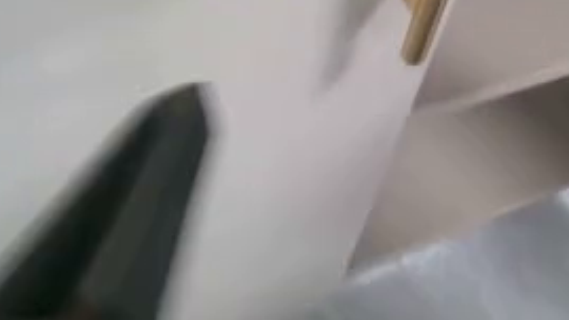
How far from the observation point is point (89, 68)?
0.230 m

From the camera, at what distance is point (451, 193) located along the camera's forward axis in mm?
693

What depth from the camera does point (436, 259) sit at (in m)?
0.843

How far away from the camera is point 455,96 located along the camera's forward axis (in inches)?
17.10

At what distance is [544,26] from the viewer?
0.469 m

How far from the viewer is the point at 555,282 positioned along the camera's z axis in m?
0.838

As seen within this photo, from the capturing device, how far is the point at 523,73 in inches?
17.59

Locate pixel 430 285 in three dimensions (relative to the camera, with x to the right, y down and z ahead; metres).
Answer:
(0.179, 0.152, 0.829)

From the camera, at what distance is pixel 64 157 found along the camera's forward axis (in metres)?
0.265

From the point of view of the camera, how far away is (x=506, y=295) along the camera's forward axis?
827 mm
